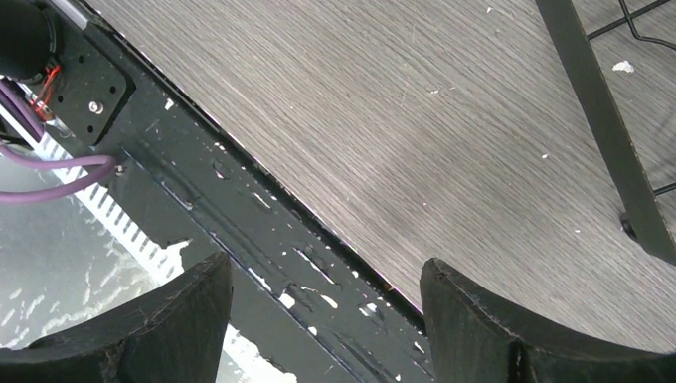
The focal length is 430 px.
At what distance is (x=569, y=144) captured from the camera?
258mm

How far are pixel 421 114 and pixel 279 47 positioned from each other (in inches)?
4.40

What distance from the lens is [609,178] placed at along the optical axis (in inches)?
9.95

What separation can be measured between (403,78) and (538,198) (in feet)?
0.375

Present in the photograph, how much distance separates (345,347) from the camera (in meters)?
0.310

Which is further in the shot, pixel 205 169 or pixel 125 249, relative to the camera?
pixel 125 249

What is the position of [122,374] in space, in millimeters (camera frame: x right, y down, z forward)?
(-36, 31, 70)

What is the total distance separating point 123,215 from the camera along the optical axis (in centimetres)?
35.9

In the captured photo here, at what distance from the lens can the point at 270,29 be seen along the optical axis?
311 millimetres

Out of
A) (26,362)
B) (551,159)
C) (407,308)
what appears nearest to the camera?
(26,362)

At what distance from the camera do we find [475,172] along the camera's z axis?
0.276m

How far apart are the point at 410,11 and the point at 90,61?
0.255 metres

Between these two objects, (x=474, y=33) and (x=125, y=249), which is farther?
(x=125, y=249)

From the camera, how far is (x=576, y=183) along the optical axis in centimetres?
25.9

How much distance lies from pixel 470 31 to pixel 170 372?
25.6 centimetres

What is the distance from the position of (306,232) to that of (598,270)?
19.0 cm

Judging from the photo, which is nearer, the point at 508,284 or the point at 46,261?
the point at 508,284

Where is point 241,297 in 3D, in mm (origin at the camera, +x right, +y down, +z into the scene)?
(-76, 83, 331)

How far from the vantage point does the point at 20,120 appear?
0.393m

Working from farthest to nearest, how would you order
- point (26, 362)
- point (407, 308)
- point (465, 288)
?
point (407, 308)
point (465, 288)
point (26, 362)

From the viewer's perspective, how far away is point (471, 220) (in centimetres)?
27.8

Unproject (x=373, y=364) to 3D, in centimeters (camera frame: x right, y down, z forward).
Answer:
(2.6, 12.5, 30.5)

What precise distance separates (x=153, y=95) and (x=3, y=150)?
16.9 centimetres
